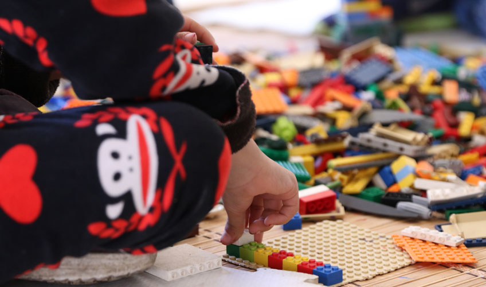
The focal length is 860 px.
Q: how wide would u say the yellow lego brick at (317, 148) is
A: ~0.009 meters.
Q: Need the white lego brick at (183, 262)'s length.
A: ~0.047 meters.
Q: The yellow lego brick at (317, 148), length end to end?
A: ~0.051 meters.
Q: What is the true length of the white lego baseplate at (432, 236), not its size in pixels?
A: ~0.042 meters.
Q: closest to cam between the yellow lego brick at (317, 148) and the orange lego baseplate at (434, 251)?
A: The orange lego baseplate.
